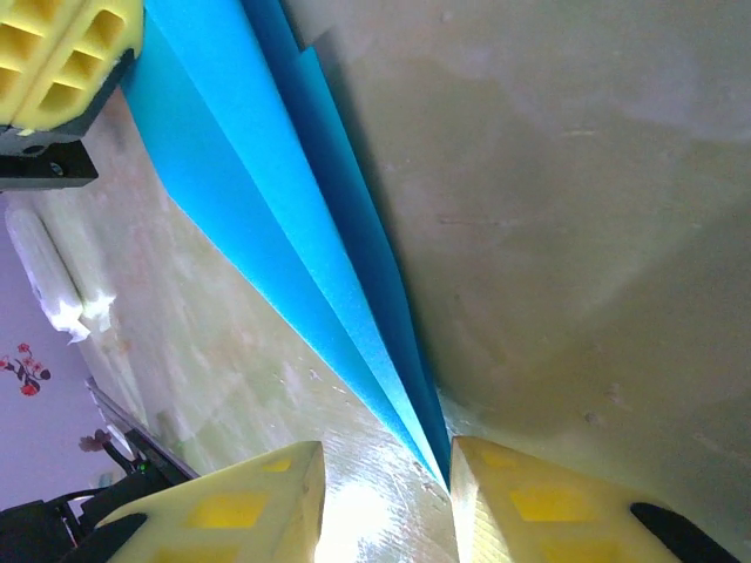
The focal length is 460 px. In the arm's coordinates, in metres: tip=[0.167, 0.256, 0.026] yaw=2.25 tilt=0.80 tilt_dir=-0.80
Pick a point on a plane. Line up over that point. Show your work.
Plane: pixel (295, 235)
Going straight down, the gripper lands at: (416, 436)
Offset right in the picture ≈ -0.037 m
Offset up in the picture ≈ 0.037 m
Picture right, in the arm's axes = (cos(yaw), sin(yaw)) = (cos(2.25), sin(2.25)) = (-0.628, 0.778)
Picture up, in the arm's axes = (-sin(yaw), cos(yaw)) = (-0.778, -0.628)
Move = offset right * picture right + offset up * picture up = -0.037 * (-0.628, 0.778) + 0.037 * (-0.778, -0.628) = (-0.006, -0.052) m
Target = tip + move = (0.167, 0.256) + (-0.006, -0.052) = (0.161, 0.204) m
Distance to move = sqrt((-0.006)^2 + (-0.052)^2) = 0.052 m
Lined up before moving (within 0.02 m)? 0.052 >= 0.02, so no
